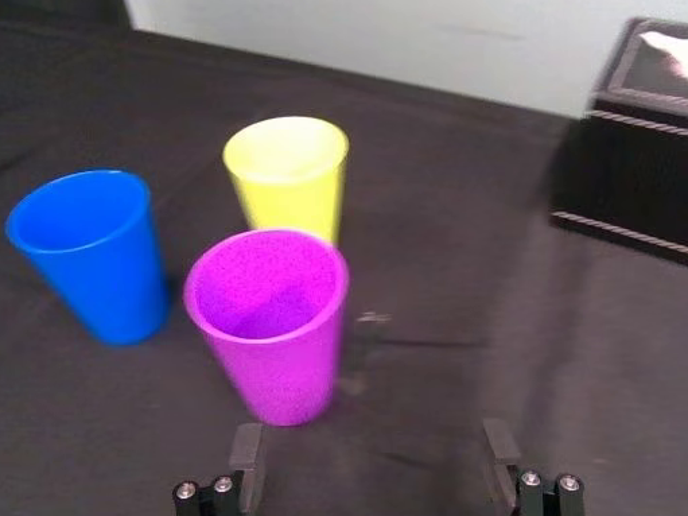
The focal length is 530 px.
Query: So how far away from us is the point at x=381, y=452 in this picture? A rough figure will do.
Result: 0.25 m
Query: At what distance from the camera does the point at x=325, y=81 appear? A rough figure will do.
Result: 0.52 m
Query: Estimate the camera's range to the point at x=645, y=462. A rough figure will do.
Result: 0.24 m
